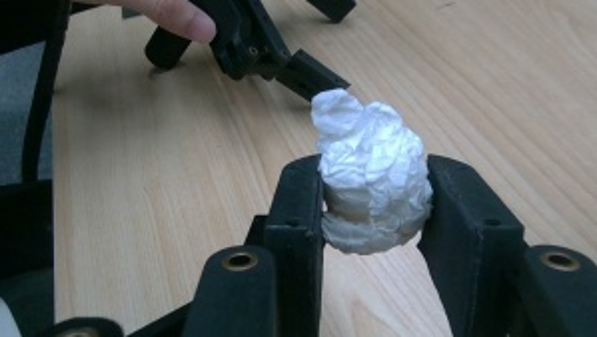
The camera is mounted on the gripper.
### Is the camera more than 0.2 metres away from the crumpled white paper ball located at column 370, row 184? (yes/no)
no

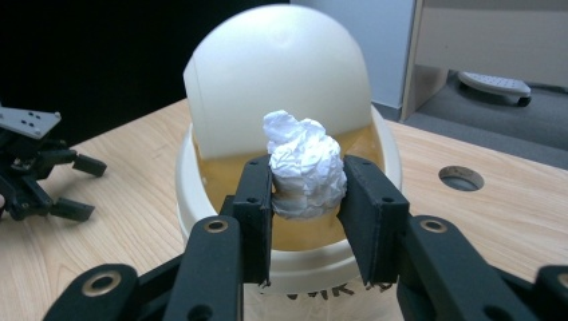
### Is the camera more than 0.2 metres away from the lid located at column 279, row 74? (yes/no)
no

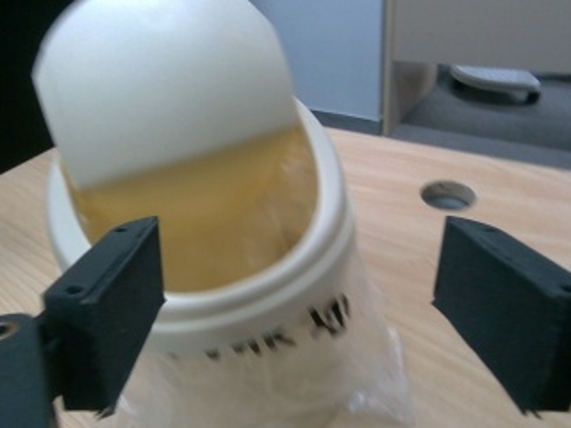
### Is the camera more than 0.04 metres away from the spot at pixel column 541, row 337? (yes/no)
yes

